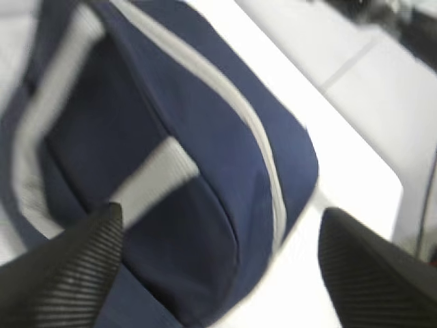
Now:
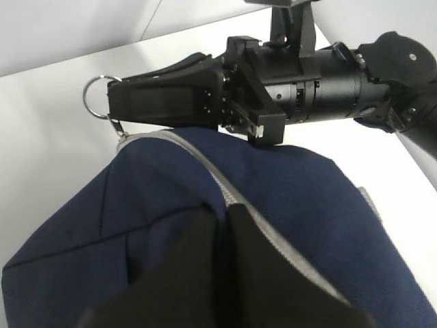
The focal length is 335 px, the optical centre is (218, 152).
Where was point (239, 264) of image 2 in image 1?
on the gripper
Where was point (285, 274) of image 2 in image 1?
on the gripper
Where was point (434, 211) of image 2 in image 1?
[361, 151]
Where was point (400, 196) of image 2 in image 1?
[327, 137]
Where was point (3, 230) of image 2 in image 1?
out of view
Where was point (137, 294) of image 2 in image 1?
on the gripper
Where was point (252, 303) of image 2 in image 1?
on the gripper
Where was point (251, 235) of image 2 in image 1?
on the gripper
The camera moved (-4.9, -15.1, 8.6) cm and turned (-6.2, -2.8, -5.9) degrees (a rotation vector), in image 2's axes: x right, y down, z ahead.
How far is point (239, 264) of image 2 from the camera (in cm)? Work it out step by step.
Same point in image 1: it moves with the camera, so can't triangulate
Depth by eye ≈ 8.0 cm
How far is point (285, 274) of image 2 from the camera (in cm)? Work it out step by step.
Same point in image 1: it moves with the camera, so can't triangulate
Depth by eye ≈ 7.4 cm
